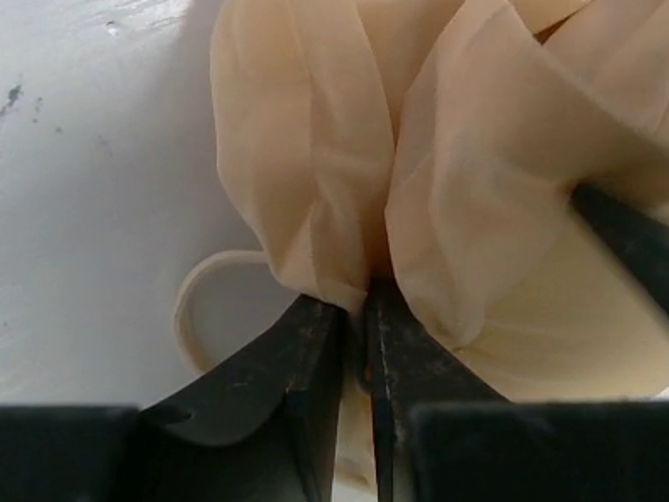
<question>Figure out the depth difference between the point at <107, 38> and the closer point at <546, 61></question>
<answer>27 millimetres</answer>
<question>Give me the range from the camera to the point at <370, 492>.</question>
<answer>184 millimetres</answer>
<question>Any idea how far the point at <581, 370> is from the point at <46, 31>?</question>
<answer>127 millimetres</answer>
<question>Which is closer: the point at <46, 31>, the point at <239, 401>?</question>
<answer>the point at <239, 401></answer>
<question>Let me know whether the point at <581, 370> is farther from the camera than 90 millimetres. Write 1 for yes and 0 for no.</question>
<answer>1</answer>
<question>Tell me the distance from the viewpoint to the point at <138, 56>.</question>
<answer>130 millimetres</answer>
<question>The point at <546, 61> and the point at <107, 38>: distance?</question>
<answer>82 millimetres</answer>
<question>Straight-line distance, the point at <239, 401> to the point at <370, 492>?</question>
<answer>115 millimetres</answer>
